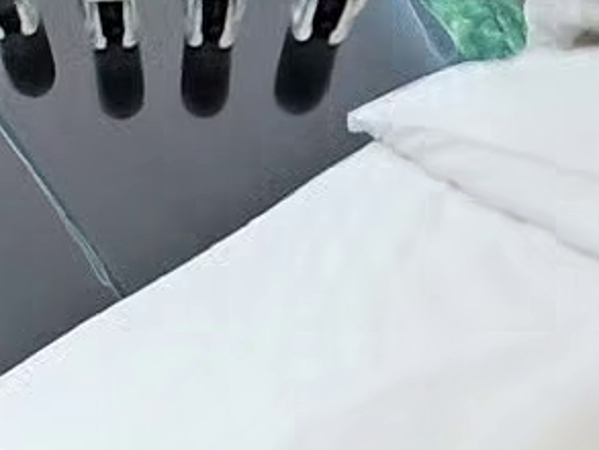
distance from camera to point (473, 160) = 76.4 cm
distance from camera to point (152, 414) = 62.4 cm
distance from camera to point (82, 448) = 63.0 cm
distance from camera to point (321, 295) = 68.1 cm
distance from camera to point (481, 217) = 68.2 cm
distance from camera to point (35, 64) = 16.1 cm
